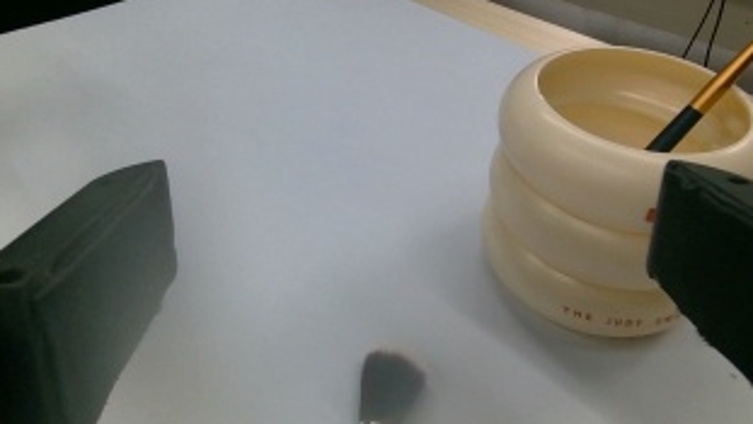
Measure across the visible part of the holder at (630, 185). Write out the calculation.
Actual span ≈ 12.7 cm
Edges: (619, 338), (642, 50)
Span in pixels = √((642 − 619)² + (338 − 50)²) = 289 px
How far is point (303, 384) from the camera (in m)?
0.220
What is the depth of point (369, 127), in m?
0.365
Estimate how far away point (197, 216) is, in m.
0.298
